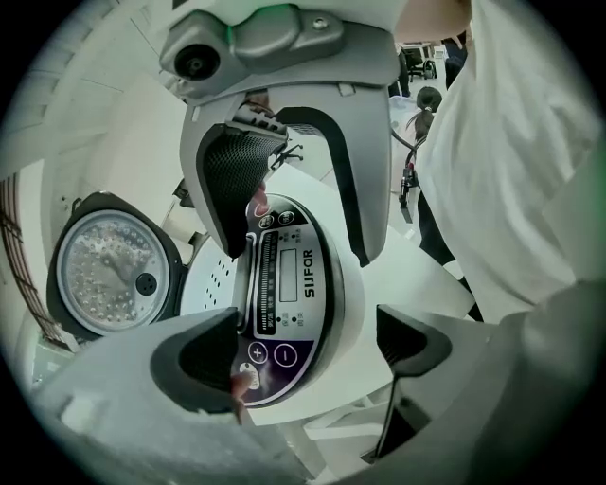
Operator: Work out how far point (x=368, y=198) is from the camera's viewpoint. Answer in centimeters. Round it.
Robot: Estimated at 7 cm.
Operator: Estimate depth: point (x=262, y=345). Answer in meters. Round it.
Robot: Maybe 0.08 m.
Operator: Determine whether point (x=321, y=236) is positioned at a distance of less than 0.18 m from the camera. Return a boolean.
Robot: True
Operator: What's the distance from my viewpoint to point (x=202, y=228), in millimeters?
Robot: 2244 mm, roughly.
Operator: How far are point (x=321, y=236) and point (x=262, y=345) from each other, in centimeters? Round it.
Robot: ~9 cm
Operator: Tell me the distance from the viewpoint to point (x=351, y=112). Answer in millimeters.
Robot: Looks like 53 mm.
